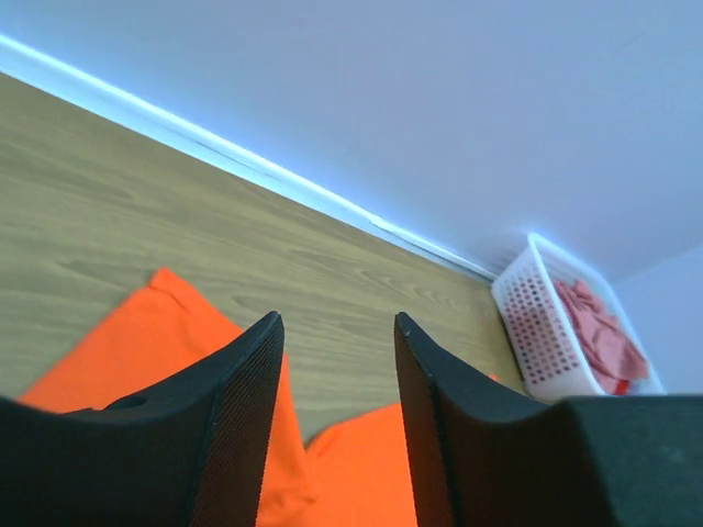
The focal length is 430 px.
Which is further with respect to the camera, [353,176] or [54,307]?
[353,176]

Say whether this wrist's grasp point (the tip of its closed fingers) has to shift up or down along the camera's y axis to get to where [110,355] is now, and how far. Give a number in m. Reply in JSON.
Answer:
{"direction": "down", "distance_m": 0.037}

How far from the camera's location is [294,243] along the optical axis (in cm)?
43.5

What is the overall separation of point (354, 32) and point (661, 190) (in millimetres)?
530

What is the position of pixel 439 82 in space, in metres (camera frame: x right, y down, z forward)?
(0.083, -0.182, 0.416)

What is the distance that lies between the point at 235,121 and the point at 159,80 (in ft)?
0.245

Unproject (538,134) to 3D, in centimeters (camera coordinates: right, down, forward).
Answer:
(21.2, -15.6, 49.2)

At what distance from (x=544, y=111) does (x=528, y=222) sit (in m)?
0.213

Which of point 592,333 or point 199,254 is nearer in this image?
point 199,254

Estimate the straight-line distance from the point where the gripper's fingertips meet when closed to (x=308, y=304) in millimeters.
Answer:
260

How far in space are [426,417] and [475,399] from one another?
1.5cm

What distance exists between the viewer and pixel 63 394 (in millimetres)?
239

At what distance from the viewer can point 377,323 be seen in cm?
46.4

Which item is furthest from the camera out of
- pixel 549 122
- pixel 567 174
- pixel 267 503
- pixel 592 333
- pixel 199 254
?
pixel 592 333

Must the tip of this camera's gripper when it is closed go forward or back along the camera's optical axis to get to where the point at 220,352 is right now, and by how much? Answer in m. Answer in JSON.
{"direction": "back", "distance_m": 0.045}

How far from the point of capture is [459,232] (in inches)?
25.19

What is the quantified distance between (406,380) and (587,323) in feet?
2.061

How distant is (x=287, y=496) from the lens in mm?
297

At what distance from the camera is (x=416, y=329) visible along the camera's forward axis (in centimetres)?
12.3

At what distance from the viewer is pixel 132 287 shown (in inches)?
11.69

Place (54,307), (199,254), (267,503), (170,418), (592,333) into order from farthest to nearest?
(592,333), (199,254), (267,503), (54,307), (170,418)

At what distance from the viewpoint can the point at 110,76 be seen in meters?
0.365

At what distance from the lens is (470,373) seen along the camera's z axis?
0.298ft

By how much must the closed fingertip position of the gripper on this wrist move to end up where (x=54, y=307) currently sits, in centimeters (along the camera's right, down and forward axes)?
(-17.6, 0.7, 10.8)

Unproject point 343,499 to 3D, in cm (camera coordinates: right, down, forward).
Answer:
(-0.9, 17.5, 32.5)

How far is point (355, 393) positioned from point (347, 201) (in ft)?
0.817

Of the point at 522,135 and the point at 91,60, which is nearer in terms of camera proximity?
the point at 91,60
